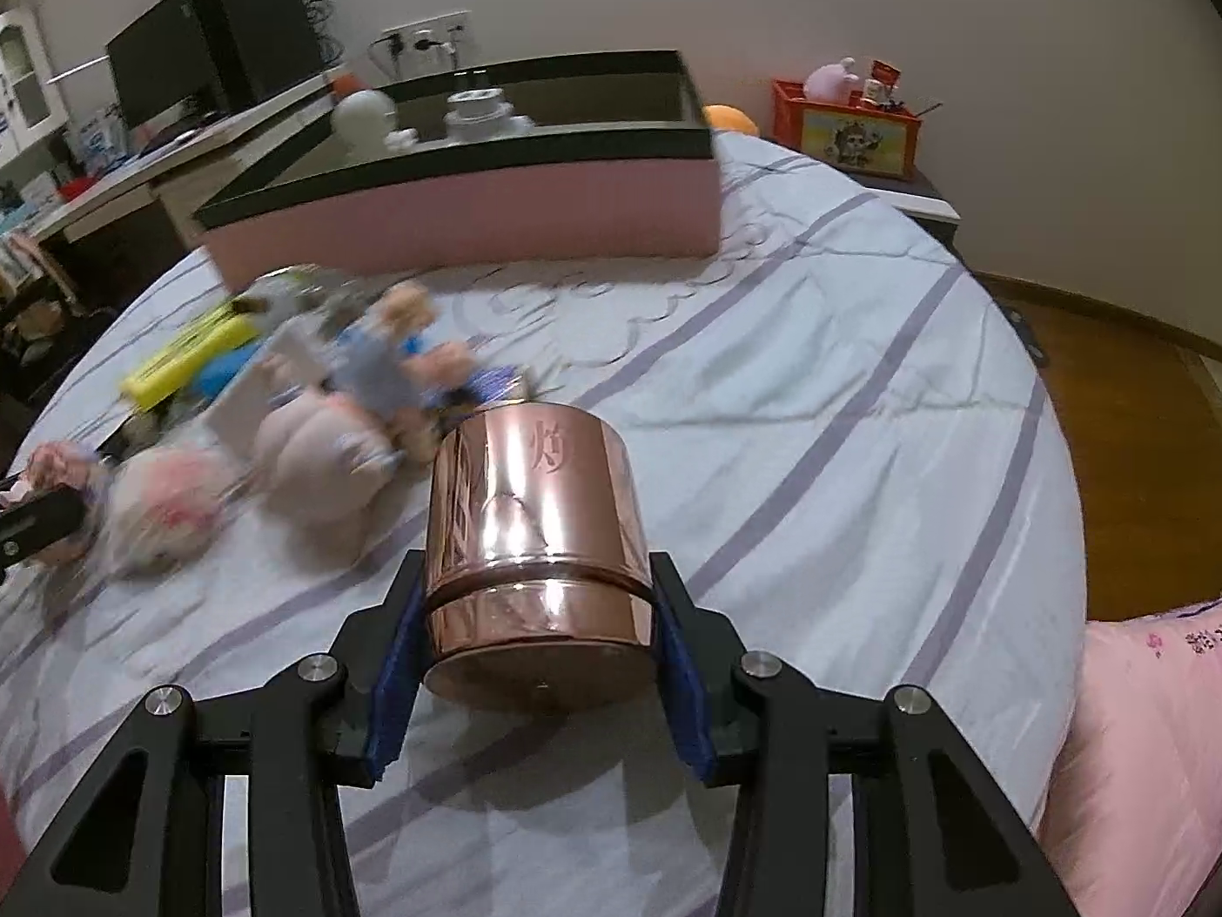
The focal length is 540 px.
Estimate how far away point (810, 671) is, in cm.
10.0
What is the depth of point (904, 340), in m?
0.160
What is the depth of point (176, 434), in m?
0.198
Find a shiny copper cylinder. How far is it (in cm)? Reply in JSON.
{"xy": [537, 575], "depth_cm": 8.7}
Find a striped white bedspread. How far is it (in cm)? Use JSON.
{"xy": [837, 426], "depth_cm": 14.3}
